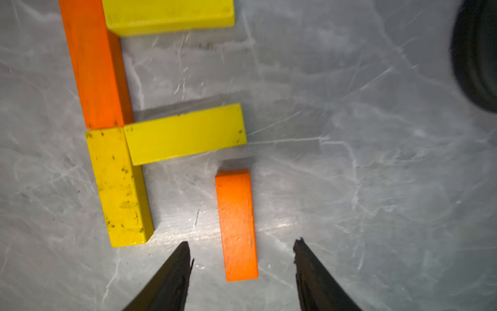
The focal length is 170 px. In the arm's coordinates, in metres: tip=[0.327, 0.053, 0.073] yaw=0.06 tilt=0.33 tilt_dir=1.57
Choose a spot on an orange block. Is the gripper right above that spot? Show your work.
Orange block: at (236, 223)
Going straight down, the gripper lands at: (243, 210)
Error right in the image ≈ -0.005 m
Error up in the image ≈ -0.012 m
Image right, in the arm's axes = (cos(yaw), sin(yaw)) = (cos(0.06), sin(0.06)) = (0.998, 0.060)
Image up, in the arm's axes = (-sin(yaw), cos(yaw)) = (-0.060, 0.998)
Move = error right × image right + error up × image up = -0.005 × (0.998, 0.060) + (-0.012) × (-0.060, 0.998) = (-0.004, -0.012) m
New position = tip + move = (0.327, 0.053) + (-0.004, -0.012) = (0.323, 0.041) m
Distance to move = √((-0.004)² + (-0.012)²) = 0.013 m
Lined up (within 0.02 m)? 0.013 < 0.02, so yes
